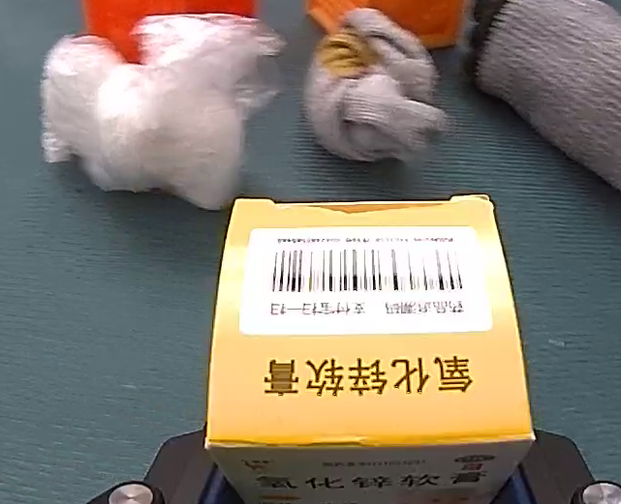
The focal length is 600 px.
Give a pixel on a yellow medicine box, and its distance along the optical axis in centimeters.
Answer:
(367, 323), 8.5 centimeters

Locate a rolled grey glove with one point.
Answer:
[592, 87]

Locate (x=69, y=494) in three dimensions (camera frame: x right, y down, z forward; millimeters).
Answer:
(-62, 61, 133)

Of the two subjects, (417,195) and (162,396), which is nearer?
(162,396)

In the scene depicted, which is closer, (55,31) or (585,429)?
(585,429)

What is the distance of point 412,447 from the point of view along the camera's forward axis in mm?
76

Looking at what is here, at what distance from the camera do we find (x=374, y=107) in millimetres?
176

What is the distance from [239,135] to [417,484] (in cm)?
11.9

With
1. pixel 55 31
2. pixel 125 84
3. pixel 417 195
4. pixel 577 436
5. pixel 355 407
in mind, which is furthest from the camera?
pixel 55 31

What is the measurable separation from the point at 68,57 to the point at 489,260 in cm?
15.0

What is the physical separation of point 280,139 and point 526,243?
9.6 cm

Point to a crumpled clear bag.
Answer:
[157,105]

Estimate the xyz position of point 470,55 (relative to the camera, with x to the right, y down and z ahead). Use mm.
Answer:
(63, -79, 224)

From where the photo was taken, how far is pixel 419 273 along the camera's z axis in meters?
0.090

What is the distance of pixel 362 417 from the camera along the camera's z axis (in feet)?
0.254

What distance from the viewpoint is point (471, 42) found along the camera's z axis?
0.738 ft

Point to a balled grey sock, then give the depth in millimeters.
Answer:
(372,101), 176 millimeters

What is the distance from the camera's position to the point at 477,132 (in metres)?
0.224

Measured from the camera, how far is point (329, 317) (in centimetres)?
8.6

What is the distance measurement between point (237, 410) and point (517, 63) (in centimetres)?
17.7

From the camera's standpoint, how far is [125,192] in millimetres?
200
